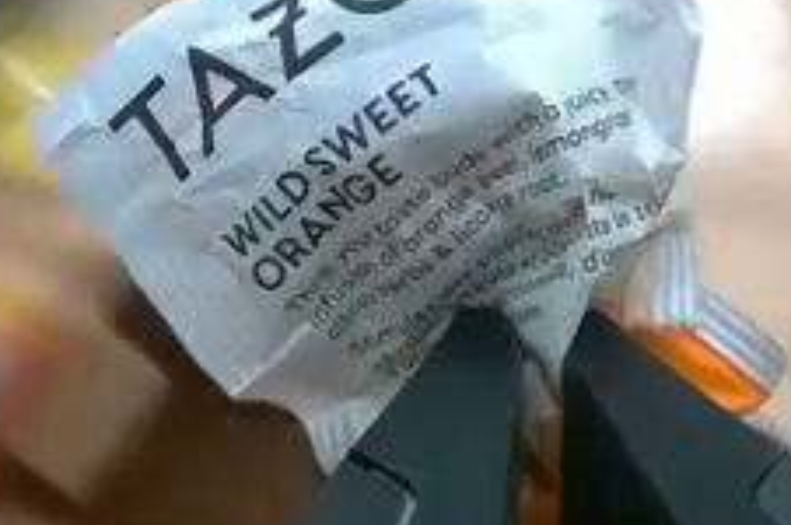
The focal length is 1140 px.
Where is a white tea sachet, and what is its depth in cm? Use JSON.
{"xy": [386, 113], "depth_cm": 10.2}
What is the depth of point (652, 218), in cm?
10.5
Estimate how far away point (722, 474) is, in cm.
7.2
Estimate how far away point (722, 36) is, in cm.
38.3
